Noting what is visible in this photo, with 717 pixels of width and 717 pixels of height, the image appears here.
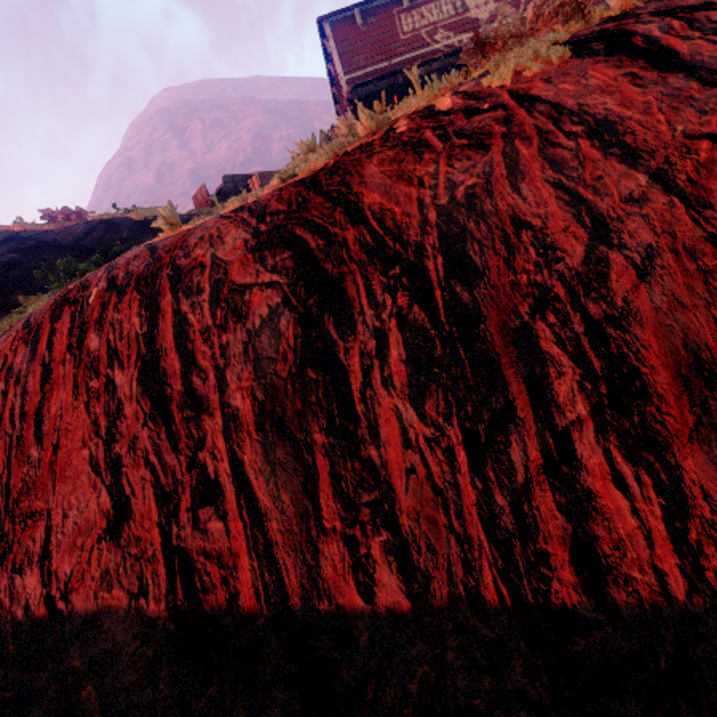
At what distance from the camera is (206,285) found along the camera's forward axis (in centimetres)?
408

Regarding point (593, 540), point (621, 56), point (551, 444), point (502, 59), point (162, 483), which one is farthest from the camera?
point (502, 59)

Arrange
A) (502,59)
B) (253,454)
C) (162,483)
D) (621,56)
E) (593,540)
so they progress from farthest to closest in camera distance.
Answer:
(502,59) > (621,56) > (162,483) > (253,454) > (593,540)

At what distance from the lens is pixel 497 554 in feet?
9.48

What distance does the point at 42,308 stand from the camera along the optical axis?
18.9ft

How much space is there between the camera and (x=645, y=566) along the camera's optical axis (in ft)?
8.50

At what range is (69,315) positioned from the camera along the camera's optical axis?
5.10 metres

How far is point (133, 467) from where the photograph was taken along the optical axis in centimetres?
381

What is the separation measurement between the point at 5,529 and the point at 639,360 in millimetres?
4984

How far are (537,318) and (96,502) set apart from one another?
138 inches

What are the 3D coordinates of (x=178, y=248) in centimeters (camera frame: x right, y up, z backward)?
(-155, 93, -457)

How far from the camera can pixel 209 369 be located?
149 inches

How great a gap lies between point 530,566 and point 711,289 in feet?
6.16

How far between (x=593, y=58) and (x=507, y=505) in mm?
3676

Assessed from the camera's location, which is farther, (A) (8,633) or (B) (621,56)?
(B) (621,56)

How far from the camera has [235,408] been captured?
3.59 m

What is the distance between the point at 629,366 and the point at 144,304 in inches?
144

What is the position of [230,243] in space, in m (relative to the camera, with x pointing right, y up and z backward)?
(-1.03, 0.91, -4.30)

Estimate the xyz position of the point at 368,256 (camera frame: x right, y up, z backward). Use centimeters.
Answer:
(7, 72, -378)

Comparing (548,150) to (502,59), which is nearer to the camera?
(548,150)

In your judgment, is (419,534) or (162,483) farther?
(162,483)

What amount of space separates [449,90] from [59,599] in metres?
5.98

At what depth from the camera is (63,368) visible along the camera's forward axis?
468 cm
